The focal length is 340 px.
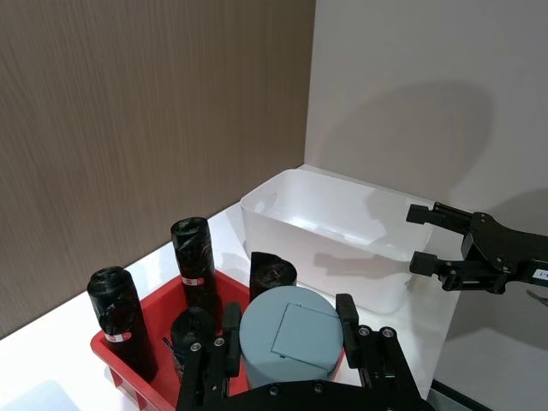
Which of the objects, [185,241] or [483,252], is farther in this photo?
[185,241]

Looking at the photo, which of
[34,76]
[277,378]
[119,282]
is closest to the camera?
[277,378]

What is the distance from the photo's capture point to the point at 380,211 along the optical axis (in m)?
0.636

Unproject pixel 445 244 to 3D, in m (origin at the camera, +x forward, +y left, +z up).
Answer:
(0.677, -0.343, -0.087)

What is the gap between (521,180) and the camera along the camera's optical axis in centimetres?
70.1

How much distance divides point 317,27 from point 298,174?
0.411 metres

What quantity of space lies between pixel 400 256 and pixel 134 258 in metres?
0.489

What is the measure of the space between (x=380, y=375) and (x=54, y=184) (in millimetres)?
474

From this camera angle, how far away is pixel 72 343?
1.495ft

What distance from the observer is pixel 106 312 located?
0.327m

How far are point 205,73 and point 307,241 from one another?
0.355 metres

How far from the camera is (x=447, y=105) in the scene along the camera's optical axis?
0.732m

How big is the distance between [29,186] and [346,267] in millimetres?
436

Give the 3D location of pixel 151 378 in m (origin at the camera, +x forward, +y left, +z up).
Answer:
(0.405, 0.150, -0.215)

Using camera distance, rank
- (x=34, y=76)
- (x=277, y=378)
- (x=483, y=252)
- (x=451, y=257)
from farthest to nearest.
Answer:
(x=451, y=257) > (x=34, y=76) > (x=483, y=252) > (x=277, y=378)

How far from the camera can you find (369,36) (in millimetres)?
774

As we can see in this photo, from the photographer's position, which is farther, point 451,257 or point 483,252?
point 451,257

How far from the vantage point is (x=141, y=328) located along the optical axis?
373 mm

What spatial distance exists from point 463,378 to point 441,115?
788 millimetres

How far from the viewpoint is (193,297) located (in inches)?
17.39

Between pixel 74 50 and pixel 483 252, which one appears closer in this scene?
pixel 483 252

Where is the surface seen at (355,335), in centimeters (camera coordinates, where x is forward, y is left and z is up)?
(15.9, -3.8, -6.3)

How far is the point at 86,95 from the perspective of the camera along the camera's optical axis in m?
0.452
